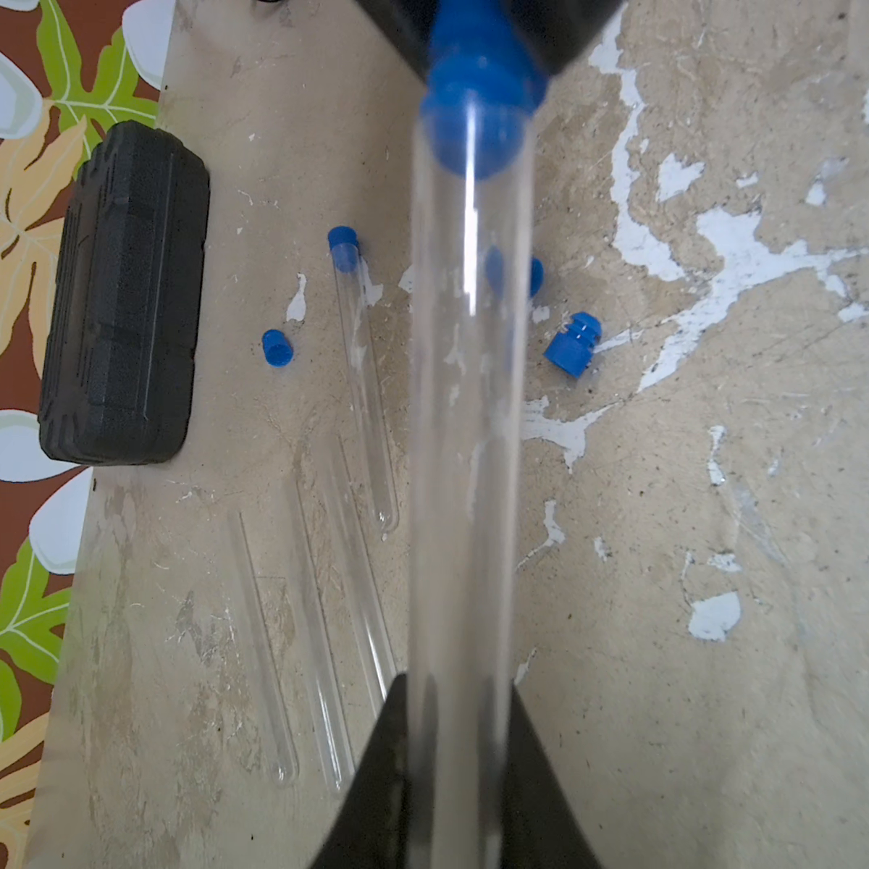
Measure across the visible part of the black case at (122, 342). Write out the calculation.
Actual size ≈ 24.1 cm
Edges: (108, 464), (147, 127)
Size in pixels = √((147 − 108)² + (464 − 127)²) = 339 px
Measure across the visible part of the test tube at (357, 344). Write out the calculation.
Actual size ≈ 16.0 cm
Edges: (339, 226), (386, 533)
Size in pixels = √((386 − 339)² + (533 − 226)²) = 311 px
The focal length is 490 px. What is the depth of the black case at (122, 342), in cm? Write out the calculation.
Distance = focal length × actual size / size in pixels = 490 × 24.1 / 339 = 34.8 cm
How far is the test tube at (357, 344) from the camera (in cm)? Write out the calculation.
Distance = focal length × actual size / size in pixels = 490 × 16.0 / 311 = 25.2 cm
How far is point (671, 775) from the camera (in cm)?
15.3
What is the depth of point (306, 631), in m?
0.27
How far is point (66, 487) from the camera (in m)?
0.51
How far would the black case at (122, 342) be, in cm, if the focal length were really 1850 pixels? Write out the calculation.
Distance = focal length × actual size / size in pixels = 1850 × 24.1 / 339 = 131.5 cm
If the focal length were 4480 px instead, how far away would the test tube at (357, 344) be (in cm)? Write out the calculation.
Distance = focal length × actual size / size in pixels = 4480 × 16.0 / 311 = 230.5 cm
